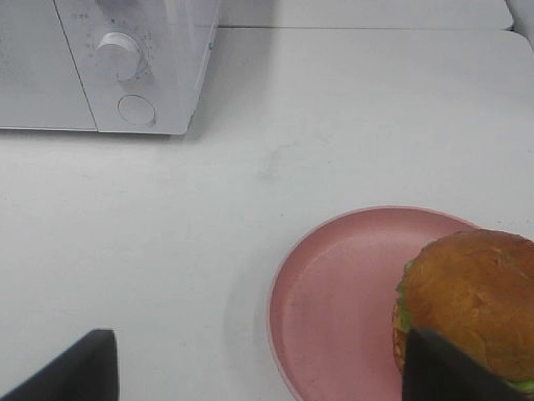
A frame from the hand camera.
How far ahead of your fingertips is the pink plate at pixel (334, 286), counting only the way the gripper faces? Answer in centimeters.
Approximately 26.7 centimetres
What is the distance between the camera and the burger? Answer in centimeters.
Approximately 29.7 centimetres
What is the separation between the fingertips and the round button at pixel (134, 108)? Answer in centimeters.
Approximately 42.9 centimetres
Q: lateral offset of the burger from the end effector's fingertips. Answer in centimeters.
13.6 centimetres to the right
